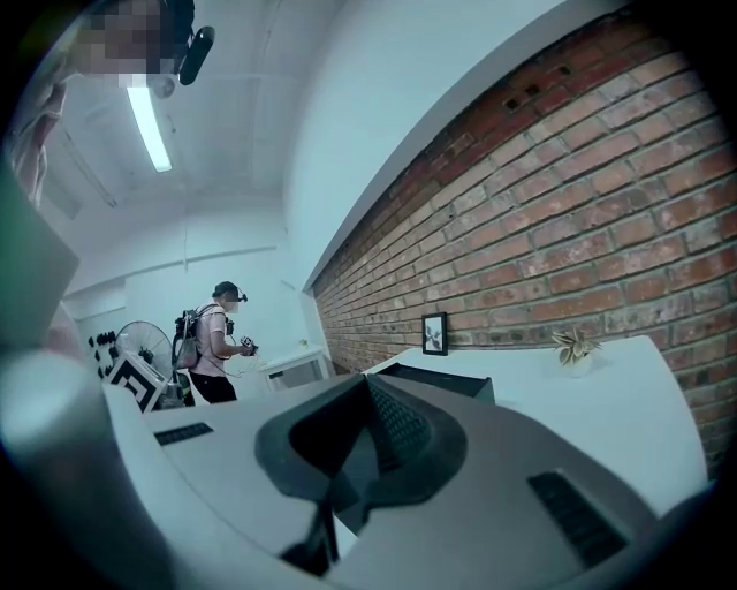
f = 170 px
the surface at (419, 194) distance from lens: 0.58 metres.
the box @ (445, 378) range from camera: 0.28 metres.
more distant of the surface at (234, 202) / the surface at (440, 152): The surface at (234, 202).
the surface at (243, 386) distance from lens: 1.68 metres.
